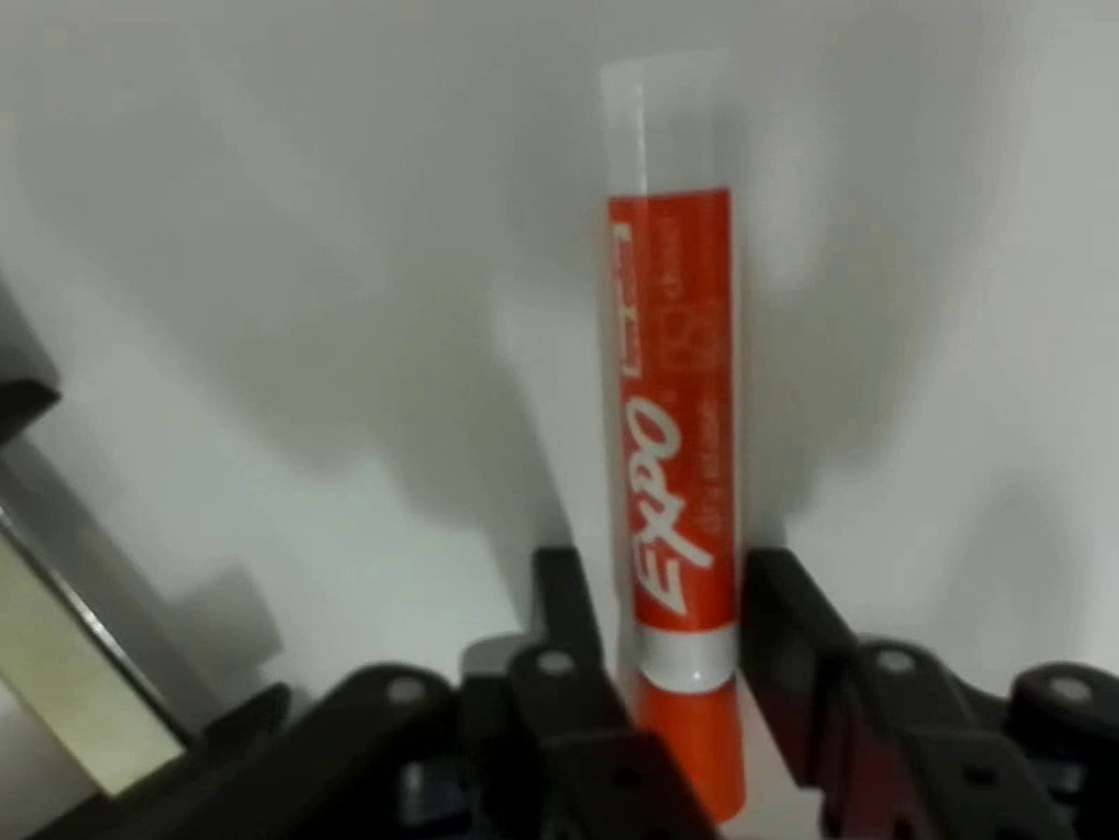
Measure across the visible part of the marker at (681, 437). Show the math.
Physical size: about 1.6 cm
Edges: (623, 440), (736, 435)
Size in the image = sqrt((736 - 623)^2 + (440 - 435)^2) = 113 px
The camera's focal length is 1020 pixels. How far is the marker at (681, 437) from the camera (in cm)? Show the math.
Distance = focal length * physical size / size in the image = 1020 * 1.6 / 113 = 14.4 cm
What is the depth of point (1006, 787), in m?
0.095
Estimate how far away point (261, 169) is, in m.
0.146
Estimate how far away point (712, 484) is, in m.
0.148
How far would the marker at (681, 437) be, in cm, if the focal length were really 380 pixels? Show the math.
Distance = focal length * physical size / size in the image = 380 * 1.6 / 113 = 5.4 cm
